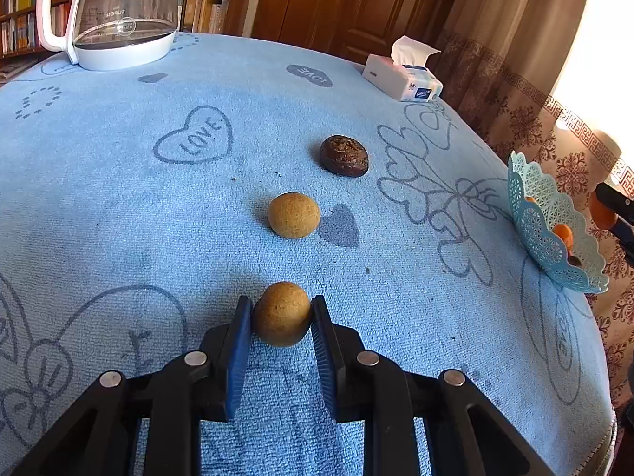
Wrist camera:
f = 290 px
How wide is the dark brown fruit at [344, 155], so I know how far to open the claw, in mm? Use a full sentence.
The real width of the dark brown fruit at [344, 155] is roughly 38 millimeters.
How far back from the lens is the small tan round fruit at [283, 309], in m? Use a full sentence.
In this image, the depth of the small tan round fruit at [283, 309] is roughly 0.111 meters.
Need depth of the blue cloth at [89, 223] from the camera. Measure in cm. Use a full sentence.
Relative to the camera, the blue cloth at [89, 223] sits at a depth of 13.5 centimeters.
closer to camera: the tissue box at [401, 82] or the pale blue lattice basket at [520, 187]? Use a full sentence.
Between the pale blue lattice basket at [520, 187] and the tissue box at [401, 82], the nearer to the camera turns out to be the pale blue lattice basket.
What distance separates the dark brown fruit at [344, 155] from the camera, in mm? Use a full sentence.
The dark brown fruit at [344, 155] lies at roughly 207 millimeters from the camera.
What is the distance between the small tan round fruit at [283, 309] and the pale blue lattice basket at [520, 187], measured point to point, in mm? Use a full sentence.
distance from the small tan round fruit at [283, 309] to the pale blue lattice basket at [520, 187] is roughly 273 millimeters
